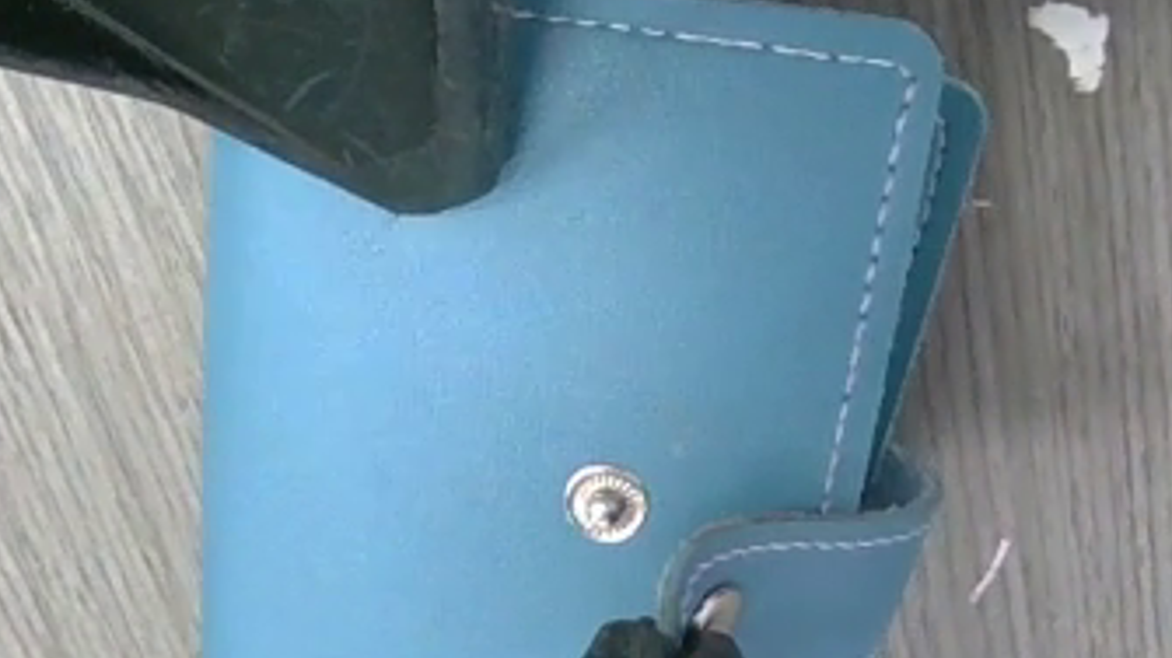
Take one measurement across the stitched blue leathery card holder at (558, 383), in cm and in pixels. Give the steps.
True size ≈ 7.5 cm
Edge pixels: (206, 379), (915, 462)
Apparent size = √((915 − 206)² + (462 − 379)²) = 714 px
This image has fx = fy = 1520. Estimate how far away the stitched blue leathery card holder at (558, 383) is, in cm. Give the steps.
Distance from the camera = focal length × true size ÷ apparent size = 1520 × 7.5 ÷ 714 = 16.0 cm
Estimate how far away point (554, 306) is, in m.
0.147
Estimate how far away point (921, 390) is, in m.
0.176
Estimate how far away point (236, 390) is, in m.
0.157
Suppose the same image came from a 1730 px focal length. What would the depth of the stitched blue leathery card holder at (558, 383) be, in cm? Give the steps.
Distance from the camera = focal length × true size ÷ apparent size = 1730 × 7.5 ÷ 714 = 18.2 cm
